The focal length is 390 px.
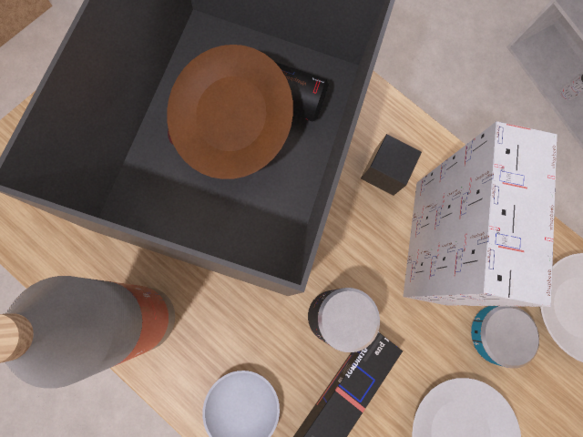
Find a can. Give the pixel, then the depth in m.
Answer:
(505,336), 0.540 m

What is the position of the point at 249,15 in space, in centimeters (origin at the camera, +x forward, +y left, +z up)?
(61.7, 6.7, 32.2)

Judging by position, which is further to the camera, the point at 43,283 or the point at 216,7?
the point at 216,7

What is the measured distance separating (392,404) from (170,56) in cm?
62.1

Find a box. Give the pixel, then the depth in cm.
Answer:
[486, 223], 38.5 cm

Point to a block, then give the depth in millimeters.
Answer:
(391,165), 556 millimeters

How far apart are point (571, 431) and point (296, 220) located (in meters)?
0.493

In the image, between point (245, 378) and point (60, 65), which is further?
point (245, 378)

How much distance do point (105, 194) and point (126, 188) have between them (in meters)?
0.030

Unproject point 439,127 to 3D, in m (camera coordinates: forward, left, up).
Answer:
(0.639, -0.243, 0.150)

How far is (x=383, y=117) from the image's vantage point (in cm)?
63.5

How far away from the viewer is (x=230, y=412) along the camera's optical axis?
52.1 centimetres

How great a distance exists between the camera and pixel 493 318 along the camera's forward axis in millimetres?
544

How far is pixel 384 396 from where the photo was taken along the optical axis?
0.544m

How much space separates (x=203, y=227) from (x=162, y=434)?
112.3 centimetres

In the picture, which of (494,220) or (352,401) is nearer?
(494,220)

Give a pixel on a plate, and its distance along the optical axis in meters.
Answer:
(230, 111), 0.533 meters

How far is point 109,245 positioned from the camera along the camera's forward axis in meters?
0.559

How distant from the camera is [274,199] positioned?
23.18 inches

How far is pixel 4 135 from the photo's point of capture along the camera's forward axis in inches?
22.88

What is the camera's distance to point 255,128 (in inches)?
20.69
